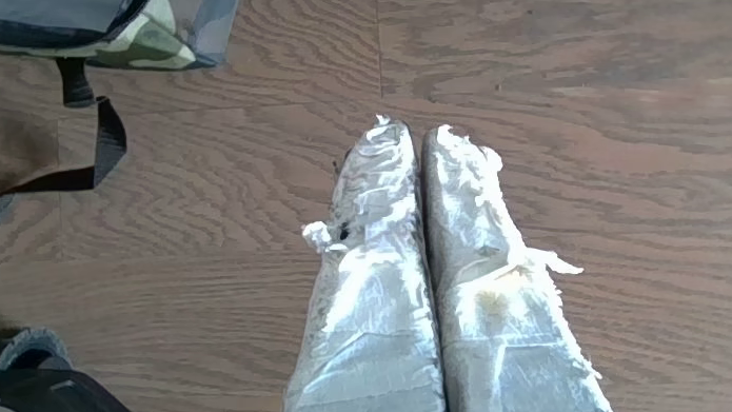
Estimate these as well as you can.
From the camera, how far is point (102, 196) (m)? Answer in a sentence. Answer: Seen from the camera, point (102, 196) lies at a depth of 0.607 m.
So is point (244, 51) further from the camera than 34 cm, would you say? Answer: yes
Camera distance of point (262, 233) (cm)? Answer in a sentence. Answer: The camera sees point (262, 233) at a depth of 59.7 cm.
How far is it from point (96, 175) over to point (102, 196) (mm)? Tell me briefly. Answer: Straight-line distance, point (96, 175) to point (102, 196): 23 mm.
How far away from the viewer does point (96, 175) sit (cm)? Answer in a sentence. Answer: Point (96, 175) lies at roughly 59.3 cm from the camera.
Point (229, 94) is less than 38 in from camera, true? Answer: yes
